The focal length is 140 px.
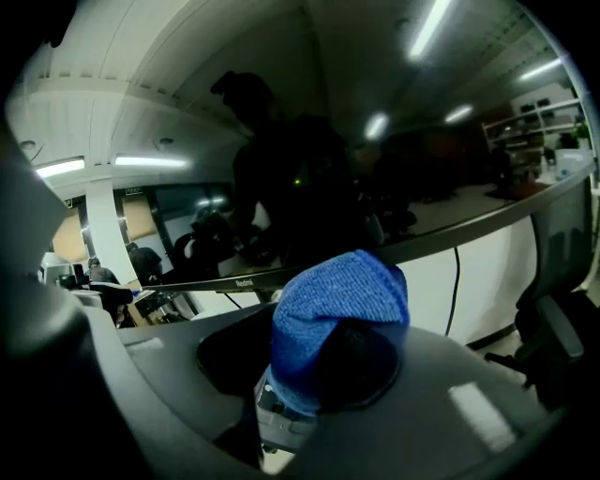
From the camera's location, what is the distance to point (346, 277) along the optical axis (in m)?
0.078

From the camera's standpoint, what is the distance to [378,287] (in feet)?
0.226

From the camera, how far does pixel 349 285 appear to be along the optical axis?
75mm

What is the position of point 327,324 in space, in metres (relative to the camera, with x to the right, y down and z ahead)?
(0.014, 0.048, 0.070)

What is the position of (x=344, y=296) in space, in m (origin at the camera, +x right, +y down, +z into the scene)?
(0.023, 0.032, 0.072)

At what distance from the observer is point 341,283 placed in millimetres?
77

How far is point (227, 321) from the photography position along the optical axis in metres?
0.067

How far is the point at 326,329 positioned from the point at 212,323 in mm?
63

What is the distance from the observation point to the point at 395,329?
0.193 ft

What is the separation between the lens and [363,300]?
6.9 centimetres

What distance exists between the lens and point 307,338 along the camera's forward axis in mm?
67

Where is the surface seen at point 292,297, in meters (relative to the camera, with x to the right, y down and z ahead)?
(-0.006, 0.035, 0.078)

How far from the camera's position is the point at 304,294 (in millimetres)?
76
